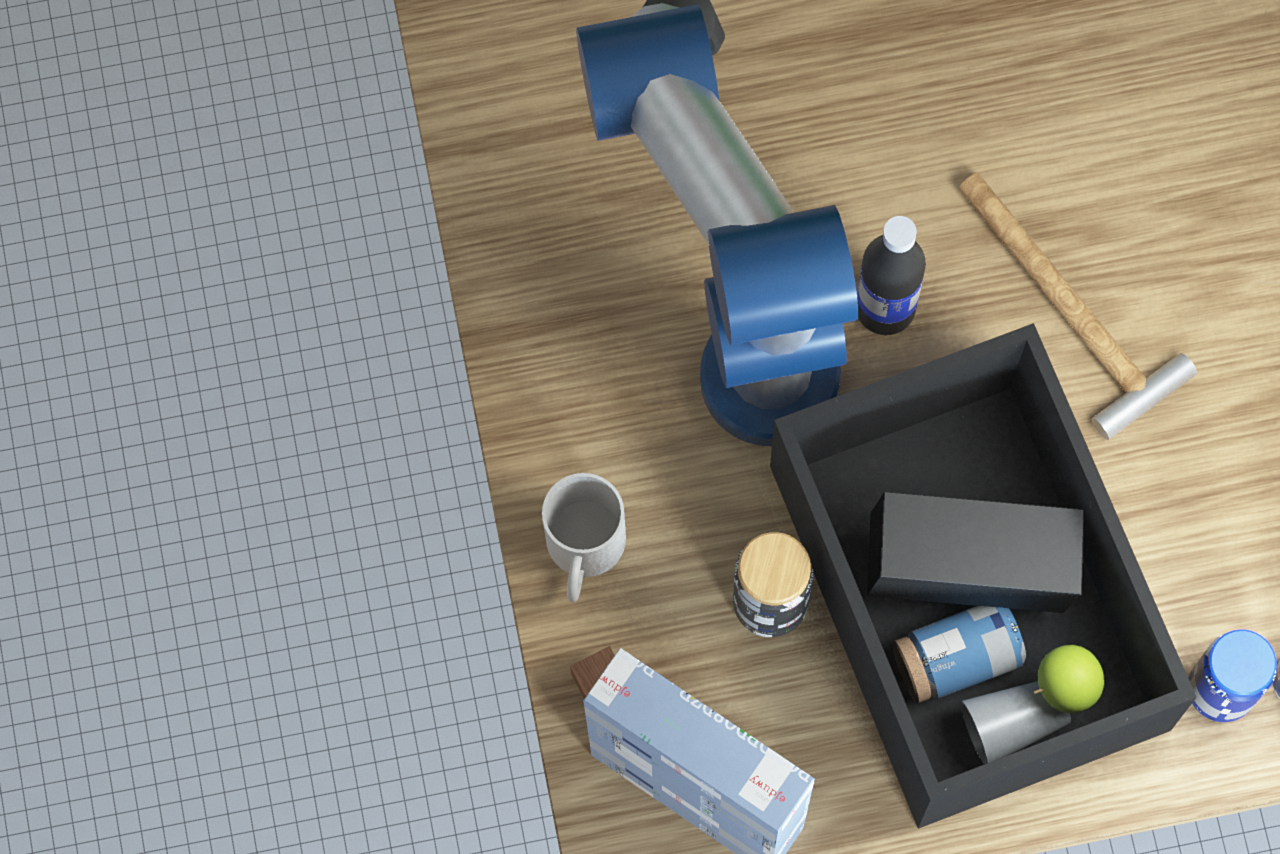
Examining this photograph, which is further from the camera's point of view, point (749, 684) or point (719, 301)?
point (749, 684)

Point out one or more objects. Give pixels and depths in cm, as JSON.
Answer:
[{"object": "box", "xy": [975, 552], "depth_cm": 317.6}, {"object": "bottle", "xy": [891, 278], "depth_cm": 323.0}]

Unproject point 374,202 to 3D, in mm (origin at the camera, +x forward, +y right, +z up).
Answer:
(4336, -335, 283)

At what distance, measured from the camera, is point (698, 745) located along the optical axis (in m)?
2.990

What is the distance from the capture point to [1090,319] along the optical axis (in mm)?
3356

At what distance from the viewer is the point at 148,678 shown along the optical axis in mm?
4178

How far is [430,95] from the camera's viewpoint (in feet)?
11.327

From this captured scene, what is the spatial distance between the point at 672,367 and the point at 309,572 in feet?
3.190

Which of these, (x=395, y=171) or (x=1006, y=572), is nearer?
(x=1006, y=572)

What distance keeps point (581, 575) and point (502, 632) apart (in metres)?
0.909

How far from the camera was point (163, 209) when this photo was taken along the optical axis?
4.337 metres

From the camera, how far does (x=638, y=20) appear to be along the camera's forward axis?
121.88 inches

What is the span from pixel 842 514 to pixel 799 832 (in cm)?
31.4

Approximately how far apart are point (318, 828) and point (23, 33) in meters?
1.100

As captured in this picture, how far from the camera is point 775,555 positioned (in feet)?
10.404

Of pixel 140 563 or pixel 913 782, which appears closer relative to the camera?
pixel 913 782

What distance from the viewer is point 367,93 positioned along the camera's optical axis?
14.352 feet

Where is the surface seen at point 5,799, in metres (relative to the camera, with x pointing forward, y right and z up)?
(4.141, -0.764, -0.449)
